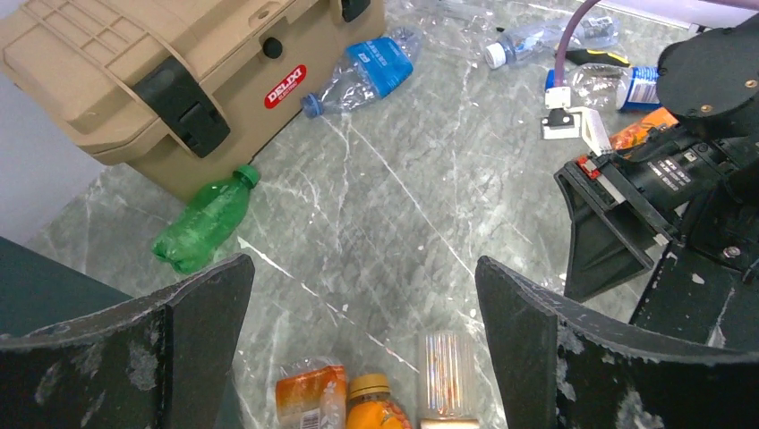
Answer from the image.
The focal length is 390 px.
Input: Should a centred tool travel away from or towards the left side of the frame to grab the white cap at <494, 51>?
Output: away from
Input: To give the green bottle at <185, 245> more sideways clearance from the white cap at <494, 51>, which way should the green bottle at <185, 245> be slid in the image, left or right?
Output: left
